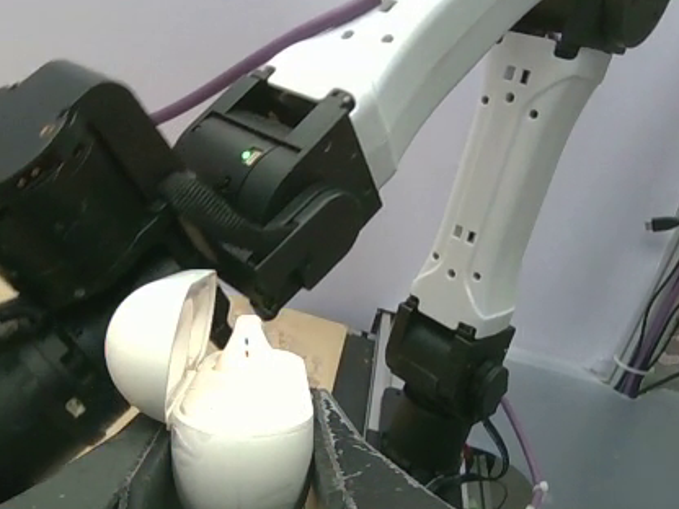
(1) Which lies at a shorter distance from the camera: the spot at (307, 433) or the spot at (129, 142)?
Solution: spot at (307, 433)
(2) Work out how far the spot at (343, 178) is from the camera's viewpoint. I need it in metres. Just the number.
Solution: 0.264
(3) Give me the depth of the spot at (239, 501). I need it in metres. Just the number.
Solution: 0.096
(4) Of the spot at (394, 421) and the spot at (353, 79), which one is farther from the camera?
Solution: spot at (394, 421)
